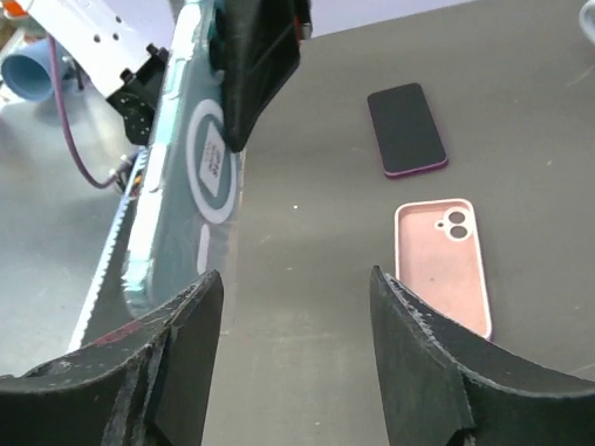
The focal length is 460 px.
Q: Depth reading at pixel 514,331? Round it.
A: approximately 0.37 m
Q: Where along the depth axis is pixel 504,289, counting from the camera? Round it.
A: approximately 0.39 m
Q: Please compute the straight-line distance between pixel 504,289 and pixel 560,75. Round it.
A: approximately 0.30 m
Q: Distance from camera: which is greater, pixel 320,219 or pixel 436,274?
A: pixel 320,219
Q: What distance is pixel 560,75 from the camera at? Round it.
A: approximately 0.53 m
Q: Of pixel 501,288 and pixel 191,431, which lies nearer to the camera?
A: pixel 191,431
